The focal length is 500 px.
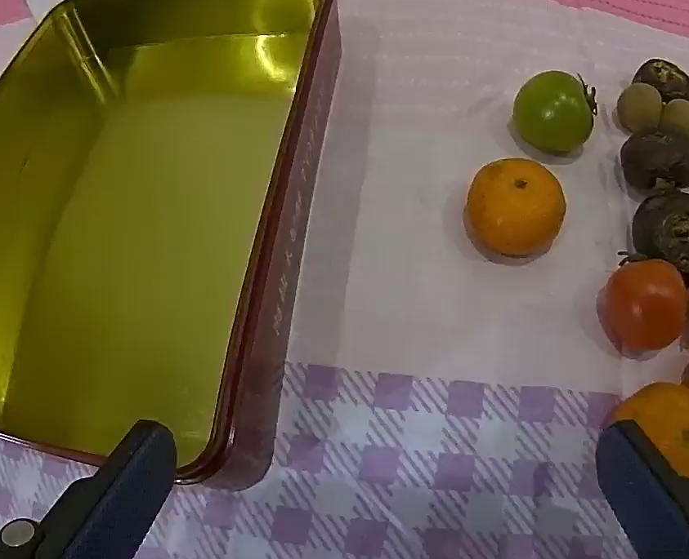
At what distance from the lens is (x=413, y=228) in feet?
0.66

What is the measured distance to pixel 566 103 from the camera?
19.0 centimetres

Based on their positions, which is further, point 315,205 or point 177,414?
point 315,205

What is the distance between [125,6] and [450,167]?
0.683 feet

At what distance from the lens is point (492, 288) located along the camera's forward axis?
0.19 m

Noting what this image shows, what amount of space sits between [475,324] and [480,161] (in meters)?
0.08

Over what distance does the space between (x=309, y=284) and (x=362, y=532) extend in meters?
0.10

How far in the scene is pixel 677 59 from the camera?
24.1cm

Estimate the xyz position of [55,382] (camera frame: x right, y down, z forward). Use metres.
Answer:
(-0.123, 0.043, 0.186)

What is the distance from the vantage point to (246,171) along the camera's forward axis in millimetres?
222

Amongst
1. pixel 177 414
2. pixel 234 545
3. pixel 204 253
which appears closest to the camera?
pixel 234 545

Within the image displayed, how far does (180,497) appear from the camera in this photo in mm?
164

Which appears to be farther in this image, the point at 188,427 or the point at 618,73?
the point at 618,73

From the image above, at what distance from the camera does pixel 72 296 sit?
203mm

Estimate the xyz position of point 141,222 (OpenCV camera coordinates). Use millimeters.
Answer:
(-92, -26, 215)

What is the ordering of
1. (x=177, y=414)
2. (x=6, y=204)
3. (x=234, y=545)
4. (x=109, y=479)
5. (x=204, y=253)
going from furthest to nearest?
(x=6, y=204), (x=204, y=253), (x=177, y=414), (x=234, y=545), (x=109, y=479)

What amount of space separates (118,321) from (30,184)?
0.11 m

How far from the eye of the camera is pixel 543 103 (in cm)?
19.3

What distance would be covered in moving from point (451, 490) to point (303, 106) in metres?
0.15

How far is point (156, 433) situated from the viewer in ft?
0.32

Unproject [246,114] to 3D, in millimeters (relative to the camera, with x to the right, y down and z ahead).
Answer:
(-49, -81, 237)

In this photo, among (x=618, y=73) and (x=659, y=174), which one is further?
(x=618, y=73)
